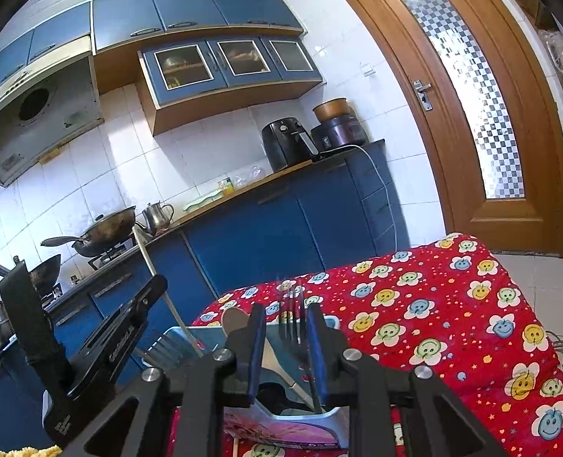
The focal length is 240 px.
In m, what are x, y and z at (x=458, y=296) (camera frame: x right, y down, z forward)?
(0.218, 0.077, 0.224)

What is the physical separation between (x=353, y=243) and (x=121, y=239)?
1.064 meters

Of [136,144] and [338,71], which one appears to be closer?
[136,144]

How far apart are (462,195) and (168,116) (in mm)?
1609

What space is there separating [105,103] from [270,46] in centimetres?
103.9

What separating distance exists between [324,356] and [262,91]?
1470 mm

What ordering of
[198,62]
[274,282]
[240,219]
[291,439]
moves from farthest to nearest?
[198,62] > [240,219] > [274,282] > [291,439]

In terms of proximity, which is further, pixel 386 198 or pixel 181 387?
pixel 386 198

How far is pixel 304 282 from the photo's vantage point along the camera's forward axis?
44.3cm

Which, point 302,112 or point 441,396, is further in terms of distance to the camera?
point 302,112

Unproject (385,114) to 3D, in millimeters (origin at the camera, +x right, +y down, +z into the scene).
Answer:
(616, -697, 1212)

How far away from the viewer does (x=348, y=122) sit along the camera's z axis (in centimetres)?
125.9

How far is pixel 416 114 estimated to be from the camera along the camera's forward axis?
3.460ft

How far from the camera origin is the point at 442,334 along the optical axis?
0.612ft

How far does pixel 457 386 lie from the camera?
0.416 ft

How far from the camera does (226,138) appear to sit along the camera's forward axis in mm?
1339

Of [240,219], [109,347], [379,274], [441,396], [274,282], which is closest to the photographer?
[441,396]

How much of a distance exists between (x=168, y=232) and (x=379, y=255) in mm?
1088

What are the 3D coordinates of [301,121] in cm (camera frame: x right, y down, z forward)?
(14.7, -80.2, 164.5)

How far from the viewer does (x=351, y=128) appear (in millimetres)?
1266

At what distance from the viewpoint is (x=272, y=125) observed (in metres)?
1.179

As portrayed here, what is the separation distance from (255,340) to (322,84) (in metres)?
1.734

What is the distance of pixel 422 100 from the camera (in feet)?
3.243
